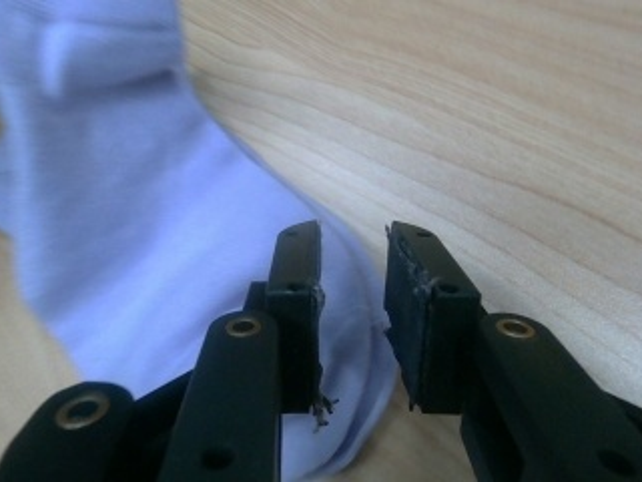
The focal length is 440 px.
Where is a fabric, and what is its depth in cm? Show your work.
Pixel: (141, 209)
Edges: (27, 301), (235, 140)
Size in the image = √((235 − 27)² + (301 − 140)²) = 263 px
Real size ≈ 8.5 cm
Depth = focal length × real size ÷ size in the image = 440 × 8.5 ÷ 263 = 14.2 cm
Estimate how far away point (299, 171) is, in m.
0.152
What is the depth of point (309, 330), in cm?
7.5
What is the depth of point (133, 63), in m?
0.126
